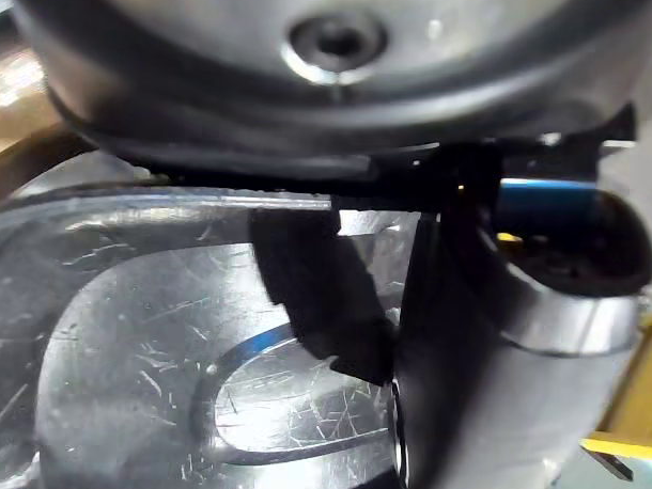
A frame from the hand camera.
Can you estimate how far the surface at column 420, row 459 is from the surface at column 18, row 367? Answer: roughly 0.092 metres
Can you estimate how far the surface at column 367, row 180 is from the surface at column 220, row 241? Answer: roughly 0.042 metres
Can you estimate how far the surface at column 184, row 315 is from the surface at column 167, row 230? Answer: roughly 0.024 metres
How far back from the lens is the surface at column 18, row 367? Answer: roughly 0.073 metres
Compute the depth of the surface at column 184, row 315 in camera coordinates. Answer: roughly 0.085 metres
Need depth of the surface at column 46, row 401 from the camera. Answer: roughly 0.080 metres
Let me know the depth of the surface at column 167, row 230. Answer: roughly 0.075 metres
